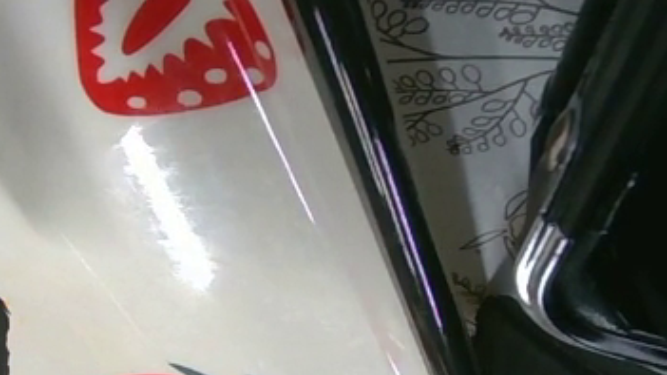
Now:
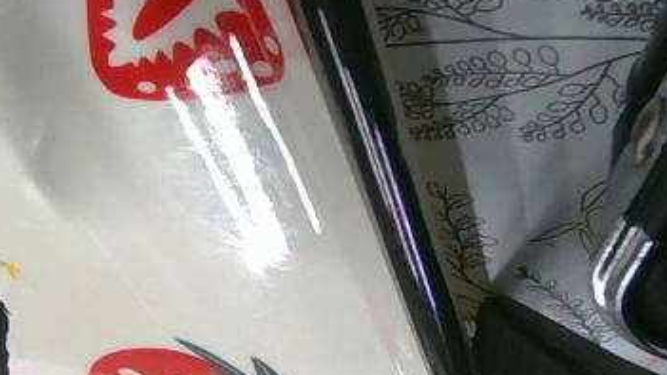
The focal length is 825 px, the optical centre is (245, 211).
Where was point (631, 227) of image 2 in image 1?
[549, 226]
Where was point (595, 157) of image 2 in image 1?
[516, 167]
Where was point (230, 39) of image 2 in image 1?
moved
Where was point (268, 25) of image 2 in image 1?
moved
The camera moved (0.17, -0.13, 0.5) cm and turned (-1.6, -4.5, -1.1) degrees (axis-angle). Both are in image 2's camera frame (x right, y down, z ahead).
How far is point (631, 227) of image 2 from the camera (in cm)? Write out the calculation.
Match in image 1: (549, 226)
Lens distortion: small
With the camera's turn undone = (549, 226) rotated by (1.6, 4.5, 1.1) degrees = (625, 210)
Disparity in y = 210 - 227 = -17 px
Pixels from centre = 210 - 211 = -1 px
Depth = (focal length · move down - pixels from centre · move ahead) / disparity = (825 · (-0.13) - (-1) · 0.5) / (-17) = (-107.25 - (-0.5)) / (-17) = -106.75 / (-17) = 6.3 cm
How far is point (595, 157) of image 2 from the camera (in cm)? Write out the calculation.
Match in image 1: (516, 167)
Lens distortion: small
With the camera's turn undone = (516, 167) rotated by (1.6, 4.5, 1.1) degrees = (591, 148)
Disparity in y = 148 - 157 = -9 px, too small to triangulate
Depth ≈ 11.4 cm
